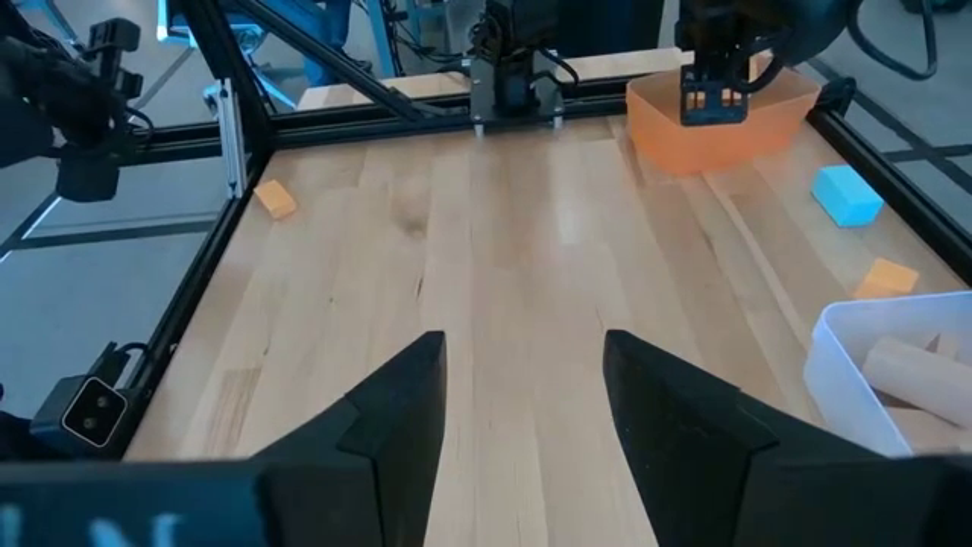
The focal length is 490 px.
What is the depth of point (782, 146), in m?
0.578
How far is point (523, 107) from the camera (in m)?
0.669
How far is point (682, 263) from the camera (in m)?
0.472
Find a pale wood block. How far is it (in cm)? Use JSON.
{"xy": [916, 374], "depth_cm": 33.6}
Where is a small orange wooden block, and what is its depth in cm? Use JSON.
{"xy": [278, 202], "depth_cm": 59.1}
